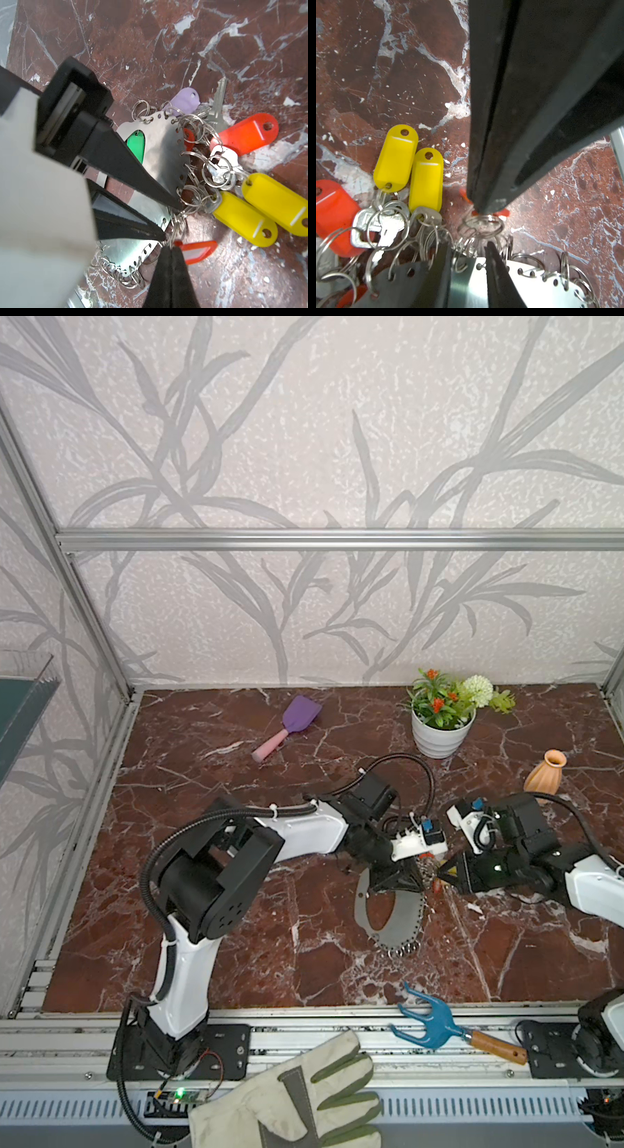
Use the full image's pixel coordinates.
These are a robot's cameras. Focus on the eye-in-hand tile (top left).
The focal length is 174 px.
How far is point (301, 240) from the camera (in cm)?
11.1
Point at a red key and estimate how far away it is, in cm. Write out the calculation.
Pixel: (197, 249)
Opposite edges: (196, 242), (197, 263)
Apparent size = √((197 - 196)² + (263 - 242)²) = 21 px
Physical size ≈ 1.6 cm
Depth = focal length × physical size / apparent size = 174 × 1.6 / 21 = 13.3 cm
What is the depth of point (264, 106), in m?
0.127
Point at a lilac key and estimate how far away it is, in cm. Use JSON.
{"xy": [185, 100], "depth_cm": 16.1}
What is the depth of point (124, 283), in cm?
19.1
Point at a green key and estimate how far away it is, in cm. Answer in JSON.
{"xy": [136, 145], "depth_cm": 17.3}
